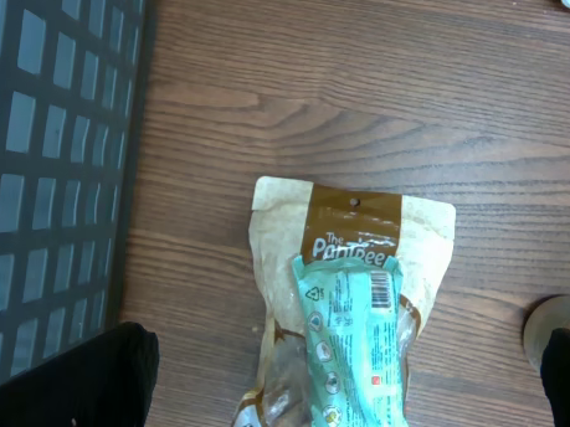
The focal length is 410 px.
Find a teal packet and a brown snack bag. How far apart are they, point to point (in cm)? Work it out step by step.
Teal packet: at (348, 288), depth ≈ 26.6 cm
Brown snack bag: at (321, 222), depth ≈ 29.2 cm
Gap across the image ≈ 4.6 cm
Depth gap = 29.2 − 26.6 = 2.6 cm
Straight-line distance = √(gap across the image² + depth gap²) = √(4.6² + 2.6²) = 5.3 cm
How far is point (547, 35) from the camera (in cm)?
31.4
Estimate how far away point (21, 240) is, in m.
0.185
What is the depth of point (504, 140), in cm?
31.4
